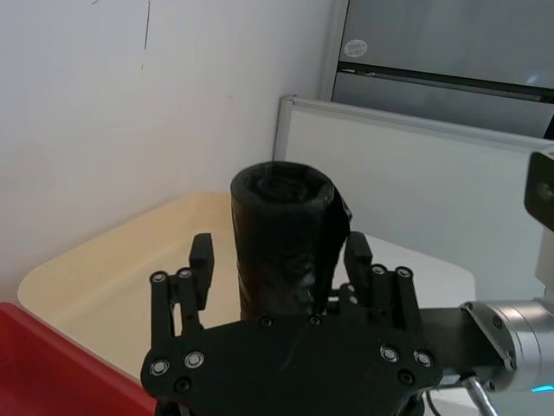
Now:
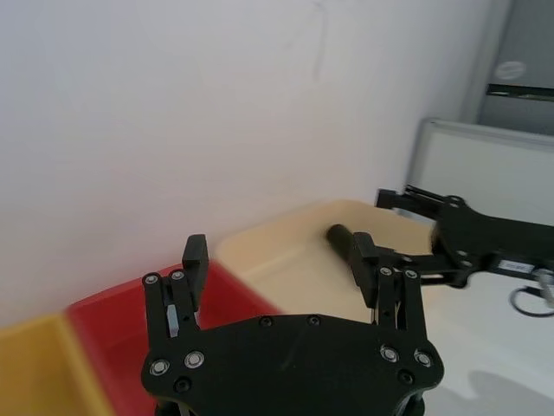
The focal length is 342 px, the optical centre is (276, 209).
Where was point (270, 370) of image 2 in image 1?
on the gripper
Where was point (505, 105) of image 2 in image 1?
[355, 82]
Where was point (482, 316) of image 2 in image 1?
hidden
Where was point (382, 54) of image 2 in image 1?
[230, 24]
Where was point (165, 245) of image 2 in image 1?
out of view
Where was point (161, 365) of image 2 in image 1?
on the gripper
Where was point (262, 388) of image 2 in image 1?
on the gripper
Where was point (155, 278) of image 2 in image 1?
on the gripper
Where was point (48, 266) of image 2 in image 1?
out of view
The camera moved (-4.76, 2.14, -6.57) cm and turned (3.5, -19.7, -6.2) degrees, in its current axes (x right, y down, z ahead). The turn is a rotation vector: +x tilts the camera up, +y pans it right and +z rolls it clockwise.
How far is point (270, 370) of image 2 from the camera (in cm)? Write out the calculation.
In image 1: it moves with the camera, so can't triangulate
Depth by eye ~ 10.0 cm
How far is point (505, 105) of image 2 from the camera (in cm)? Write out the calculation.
In image 1: (355, 82)
Lens distortion: small
Corrected for the turn = (355, 82) rotated by (-3.5, 19.7, 6.2) degrees = (507, 104)
Parallax in x = 507 - 505 = 2 px, too small to triangulate
Depth by eye ~ 92.8 cm
